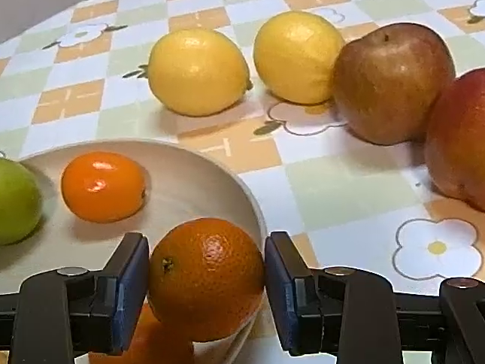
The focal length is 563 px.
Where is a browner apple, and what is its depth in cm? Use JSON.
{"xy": [395, 82], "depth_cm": 25.8}
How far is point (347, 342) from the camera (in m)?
0.08
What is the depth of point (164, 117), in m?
0.37
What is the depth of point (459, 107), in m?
0.22
